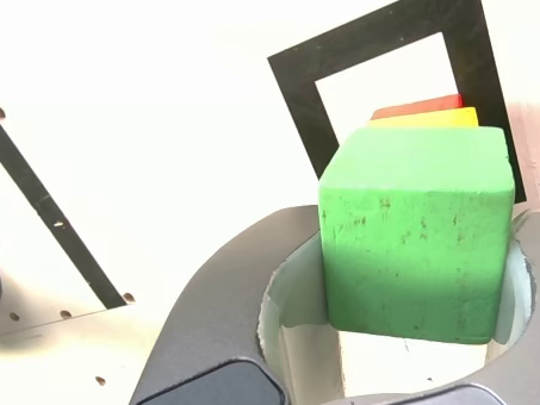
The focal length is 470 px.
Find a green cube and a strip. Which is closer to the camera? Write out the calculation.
Green cube: pixel (419, 236), depth ≈ 9.4 cm
Strip: pixel (38, 200), depth ≈ 29.7 cm
Compare the depths: 9.4 < 29.7
Closer: green cube
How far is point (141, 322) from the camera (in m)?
0.333
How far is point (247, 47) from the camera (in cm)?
22.1
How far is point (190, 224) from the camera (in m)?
0.280
